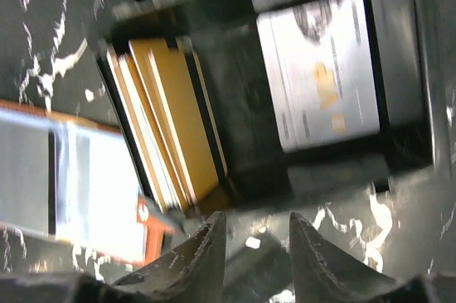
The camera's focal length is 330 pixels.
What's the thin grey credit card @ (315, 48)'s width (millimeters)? It measures about 67 millimeters.
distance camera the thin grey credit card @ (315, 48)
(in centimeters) It's 20.7 centimeters away.
